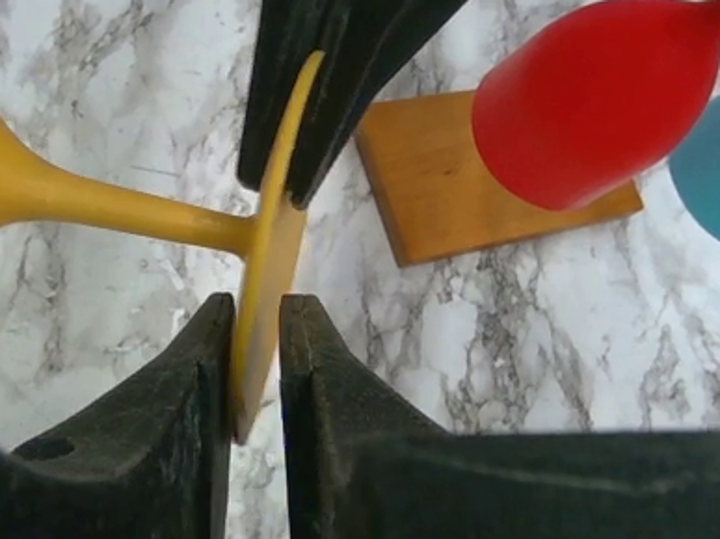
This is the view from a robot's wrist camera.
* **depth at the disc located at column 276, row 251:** 14 cm
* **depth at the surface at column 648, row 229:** 61 cm
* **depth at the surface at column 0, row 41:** 46 cm
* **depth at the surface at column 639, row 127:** 30 cm
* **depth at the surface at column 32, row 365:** 41 cm
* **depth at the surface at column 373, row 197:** 53 cm
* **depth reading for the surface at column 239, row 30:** 53 cm
